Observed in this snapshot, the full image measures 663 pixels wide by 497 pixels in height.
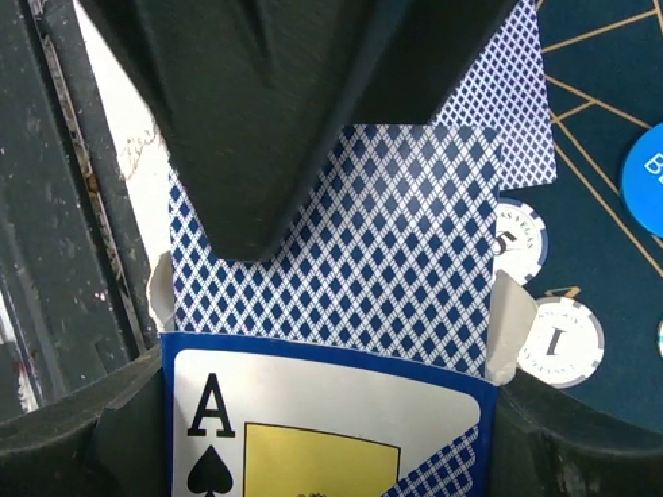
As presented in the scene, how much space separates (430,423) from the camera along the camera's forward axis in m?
0.095

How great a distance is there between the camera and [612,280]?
0.217 meters

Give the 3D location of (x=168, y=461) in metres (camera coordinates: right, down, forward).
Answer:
(-0.032, 0.042, 0.104)

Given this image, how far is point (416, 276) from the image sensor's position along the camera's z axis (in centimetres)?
9.3

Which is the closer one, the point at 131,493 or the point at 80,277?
the point at 131,493

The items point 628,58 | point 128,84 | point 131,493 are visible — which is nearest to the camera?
point 131,493

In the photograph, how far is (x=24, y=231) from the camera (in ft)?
0.954

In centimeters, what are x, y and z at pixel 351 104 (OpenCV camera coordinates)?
(0.3, -1.9, 7.2)

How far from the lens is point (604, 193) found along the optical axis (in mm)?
217

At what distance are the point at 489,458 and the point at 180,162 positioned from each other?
0.072 meters

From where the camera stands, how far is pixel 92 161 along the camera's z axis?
29.0 cm

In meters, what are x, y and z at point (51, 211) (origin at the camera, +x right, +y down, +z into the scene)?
(-0.149, -0.020, 0.287)

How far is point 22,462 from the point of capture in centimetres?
6.0

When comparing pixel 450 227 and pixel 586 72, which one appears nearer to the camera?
pixel 450 227

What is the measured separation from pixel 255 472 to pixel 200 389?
2.0cm

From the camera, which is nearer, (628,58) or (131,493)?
(131,493)

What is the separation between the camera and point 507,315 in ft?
0.314

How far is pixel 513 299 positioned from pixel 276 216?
4.7 cm

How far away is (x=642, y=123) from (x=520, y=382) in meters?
0.169

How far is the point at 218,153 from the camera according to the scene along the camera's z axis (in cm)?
8.0

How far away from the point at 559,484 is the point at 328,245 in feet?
0.174

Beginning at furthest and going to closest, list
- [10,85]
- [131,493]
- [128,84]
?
[10,85]
[128,84]
[131,493]

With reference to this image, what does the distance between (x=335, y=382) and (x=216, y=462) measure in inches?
1.17
